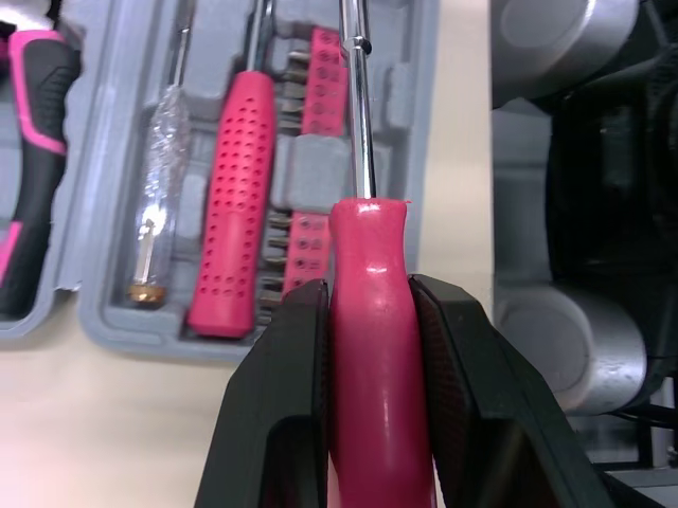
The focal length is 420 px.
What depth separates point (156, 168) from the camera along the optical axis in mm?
157

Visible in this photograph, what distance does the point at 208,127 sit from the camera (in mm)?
165

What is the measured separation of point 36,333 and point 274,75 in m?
0.14

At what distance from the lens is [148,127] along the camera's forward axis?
0.517 feet

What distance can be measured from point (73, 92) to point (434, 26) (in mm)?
145

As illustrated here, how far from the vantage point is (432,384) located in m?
0.07

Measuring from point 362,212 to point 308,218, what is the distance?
0.07 m

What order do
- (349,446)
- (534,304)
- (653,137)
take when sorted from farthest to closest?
(534,304) > (653,137) > (349,446)

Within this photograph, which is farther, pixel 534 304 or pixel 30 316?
pixel 534 304

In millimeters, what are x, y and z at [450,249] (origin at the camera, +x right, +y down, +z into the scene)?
(50, -1, 185)

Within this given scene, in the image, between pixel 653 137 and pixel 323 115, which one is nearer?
pixel 323 115

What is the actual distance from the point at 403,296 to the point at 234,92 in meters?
0.12

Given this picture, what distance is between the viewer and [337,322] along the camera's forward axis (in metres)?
0.08

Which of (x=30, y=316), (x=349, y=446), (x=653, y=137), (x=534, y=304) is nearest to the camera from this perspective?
(x=349, y=446)

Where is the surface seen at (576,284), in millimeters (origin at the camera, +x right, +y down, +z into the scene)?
(167, 22, 289)

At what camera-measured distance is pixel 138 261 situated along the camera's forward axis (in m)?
0.15

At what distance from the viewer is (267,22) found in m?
0.17

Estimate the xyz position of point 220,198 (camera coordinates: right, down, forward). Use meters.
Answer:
(-0.043, -0.020, 0.156)

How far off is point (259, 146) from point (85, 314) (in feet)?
0.28

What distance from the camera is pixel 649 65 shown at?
23.6 cm

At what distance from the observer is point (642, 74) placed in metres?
0.24

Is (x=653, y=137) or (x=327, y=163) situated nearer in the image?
(x=327, y=163)

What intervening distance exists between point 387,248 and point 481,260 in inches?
4.44
